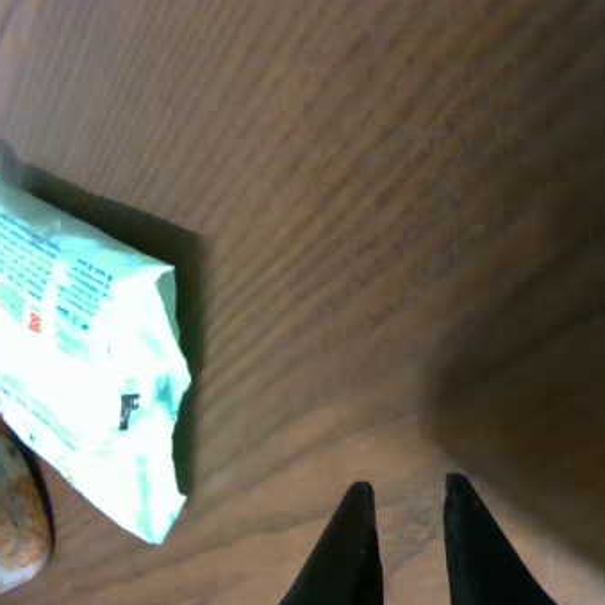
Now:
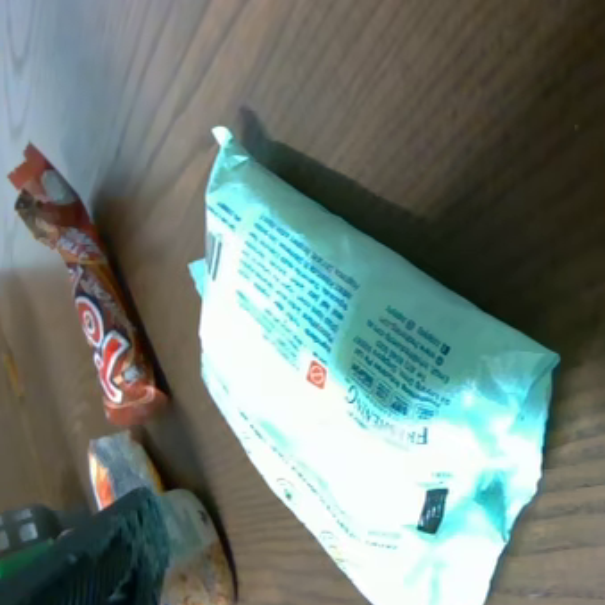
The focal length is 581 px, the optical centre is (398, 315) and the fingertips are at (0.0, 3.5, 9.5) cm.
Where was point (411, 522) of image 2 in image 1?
[114, 424]
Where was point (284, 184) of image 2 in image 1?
[25, 193]
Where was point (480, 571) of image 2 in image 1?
[166, 452]
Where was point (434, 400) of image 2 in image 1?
[104, 314]
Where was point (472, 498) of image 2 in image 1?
[155, 398]
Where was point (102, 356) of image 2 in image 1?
out of view
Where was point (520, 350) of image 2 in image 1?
[150, 264]
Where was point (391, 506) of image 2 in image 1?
[98, 414]
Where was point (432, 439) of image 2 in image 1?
[114, 350]
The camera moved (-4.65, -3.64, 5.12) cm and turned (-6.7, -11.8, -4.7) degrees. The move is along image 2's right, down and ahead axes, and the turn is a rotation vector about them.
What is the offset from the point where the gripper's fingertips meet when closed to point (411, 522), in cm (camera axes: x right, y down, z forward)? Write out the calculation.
In image 1: (114, 424)
Lens distortion: small
Without the rotation = (114, 424) rotated by (6.7, 11.8, 4.7) degrees = (248, 332)
Disparity in y = 332 − 522 = -190 px
Pixels from centre = 332 − 315 = 17 px
Depth = (focal length × move down − pixels from centre × move ahead) ÷ disparity = (581 × (-3.64) − 17 × 5.12) ÷ (-190) = (-2114.84 − 87.04) ÷ (-190) = -2201.88 ÷ (-190) = 11.6 cm
Right of the camera = (x − centre x) × depth ÷ focal length = (411 − 398) × 11.6 ÷ 581 = 0.3 cm
Down from the camera = (y − centre y) × depth ÷ focal length = (522 − 315) × 11.6 ÷ 581 = 4.1 cm
From the fingertips = (right, down, depth) − fingertips = (0.3, 4.1, 11.6) − (0.0, 3.5, 9.5) = (0.3, 0.6, 2.1) cm
Would the fingertips close on that exact spot? no
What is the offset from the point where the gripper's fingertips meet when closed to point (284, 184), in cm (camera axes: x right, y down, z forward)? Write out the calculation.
In image 1: (25, 193)
Lens distortion: small
Without the rotation = (25, 193) rotated by (6.7, 11.8, 4.7) degrees = (180, 112)
Disparity in x = 180 − 284 = -104 px
Pixels from centre = 180 − 398 = -218 px
Depth = (focal length × move right − pixels from centre × move ahead) ÷ disparity = (581 × (-4.65) − (-218) × 5.12) ÷ (-104) = (-2701.65 − (-1116.16)) ÷ (-104) = -1585.49 ÷ (-104) = 15.2 cm
Right of the camera = (x − centre x) × depth ÷ focal length = (284 − 398) × 15.2 ÷ 581 = -3.0 cm
Down from the camera = (y − centre y) × depth ÷ focal length = (184 − 315) × 15.2 ÷ 581 = -3.4 cm
From the fingertips = (right, down, depth) − fingertips = (-3.0, -3.4, 15.2) − (0.0, 3.5, 9.5) = (-3.0, -6.9, 5.7) cm
Would the fingertips close on that exact spot? no
